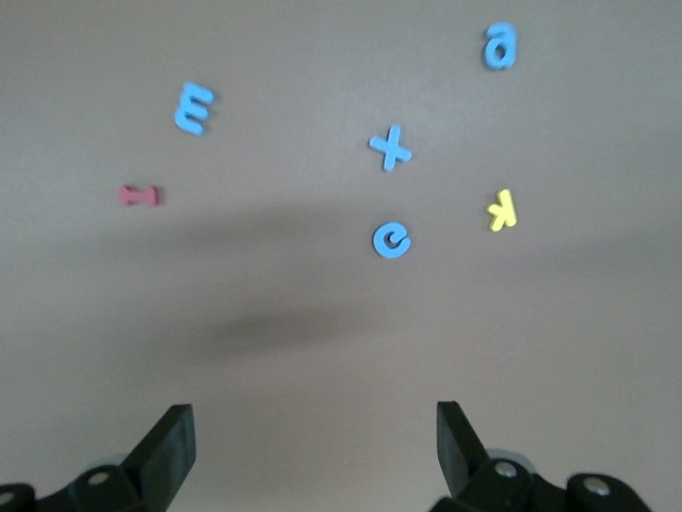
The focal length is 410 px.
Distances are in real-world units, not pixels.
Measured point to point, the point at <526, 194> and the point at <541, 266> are 68 mm apart.
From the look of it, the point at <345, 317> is 385 mm from the camera.
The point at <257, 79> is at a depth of 340 mm.
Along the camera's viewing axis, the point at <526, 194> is 365 mm out.
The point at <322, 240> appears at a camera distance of 370 mm.
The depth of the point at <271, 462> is 415 mm.
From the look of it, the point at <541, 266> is 379 mm from the camera.
